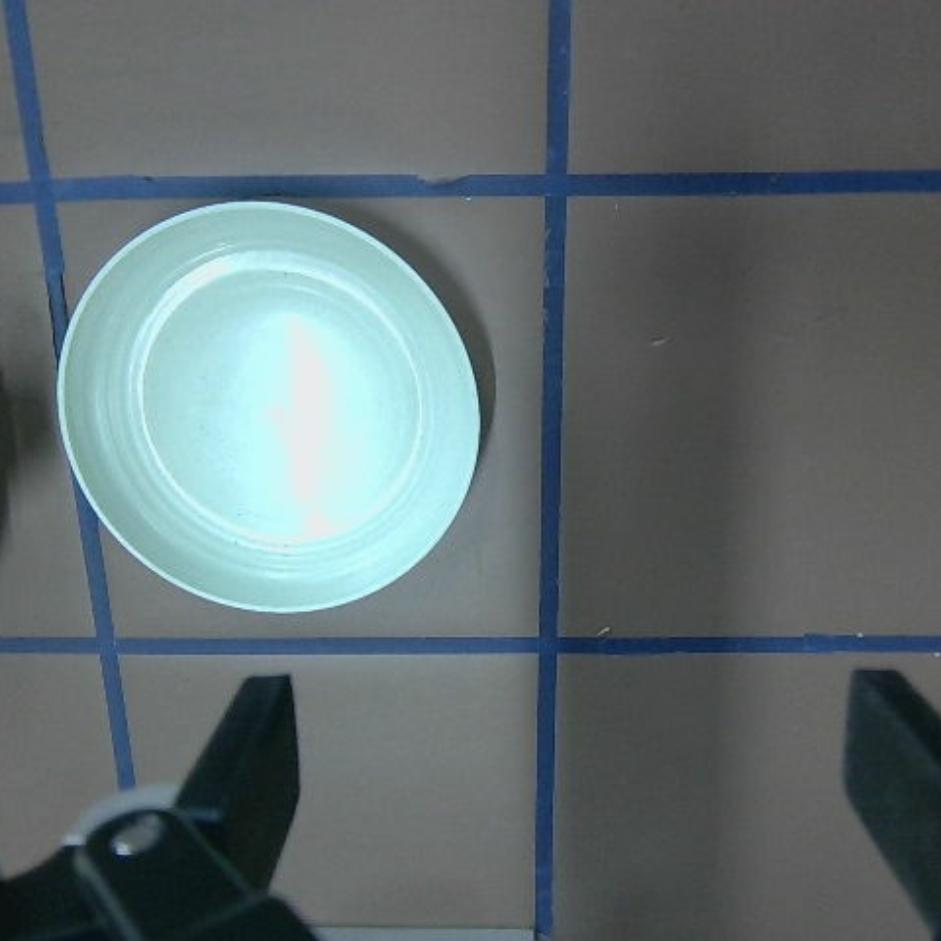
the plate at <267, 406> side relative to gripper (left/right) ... Left.
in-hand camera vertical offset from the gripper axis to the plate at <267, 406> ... Up: 0.8 cm.
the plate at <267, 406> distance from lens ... 44.8 cm.
